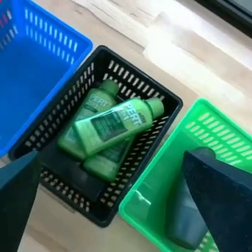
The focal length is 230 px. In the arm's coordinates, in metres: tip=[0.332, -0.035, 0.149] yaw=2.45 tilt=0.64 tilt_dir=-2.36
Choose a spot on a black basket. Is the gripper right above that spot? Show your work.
Black basket: pixel (152, 92)
Where the gripper would land: (95, 179)
Offset right in the image ≈ 0.062 m
Offset up in the image ≈ 0.094 m
Image right, in the arm's axes = (cos(yaw), sin(yaw)) = (cos(2.45), sin(2.45)) = (-0.770, 0.638)
Image up, in the arm's axes = (-sin(yaw), cos(yaw)) = (-0.638, -0.770)
Move = offset right · image right + offset up · image up = 0.062 · (-0.770, 0.638) + 0.094 · (-0.638, -0.770) = (-0.108, -0.033) m
Target = tip + move = (0.332, -0.035) + (-0.108, -0.033) = (0.224, -0.068) m
Distance to move = √((-0.108)² + (-0.033)²) = 0.113 m
Lined up (within 0.02 m)? 0.113 ≥ 0.02, so no
